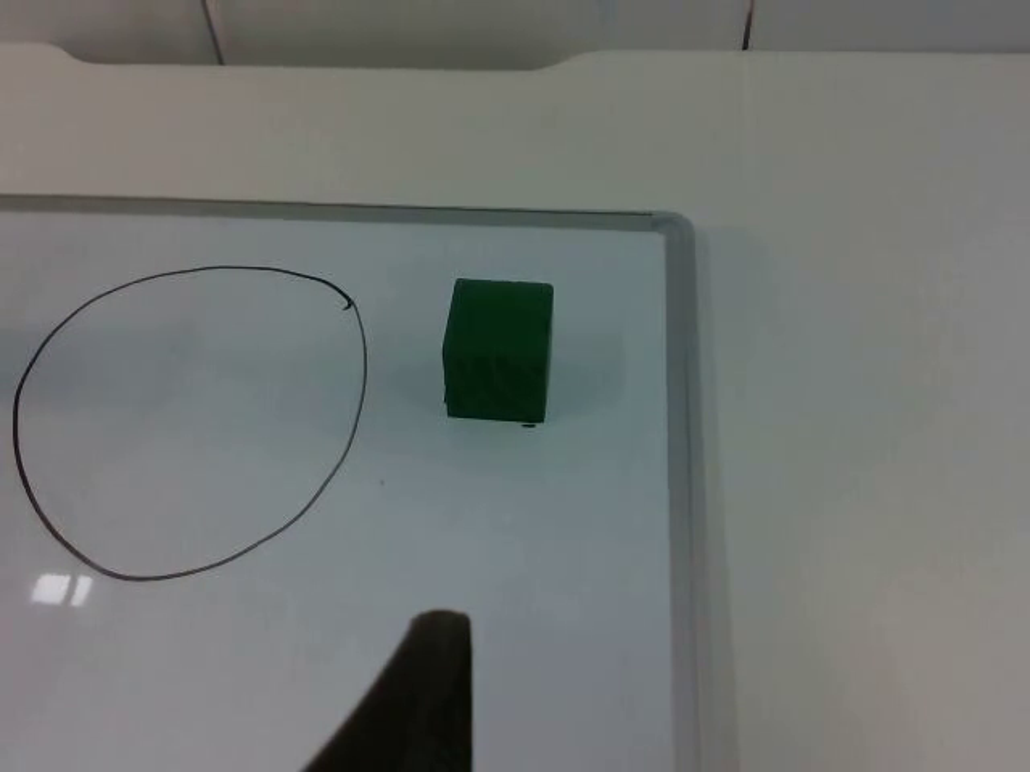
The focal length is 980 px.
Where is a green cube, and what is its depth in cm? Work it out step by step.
Pixel: (499, 322)
Edges: (492, 418), (501, 282)
Size in the image = √((501 − 492)² + (418 − 282)²) = 136 px
Real size ≈ 6.7 cm
Depth = focal length × real size / size in the image = 980 × 6.7 / 136 = 48.3 cm
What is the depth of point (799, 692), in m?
0.39
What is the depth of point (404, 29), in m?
0.73
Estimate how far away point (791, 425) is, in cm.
48.2
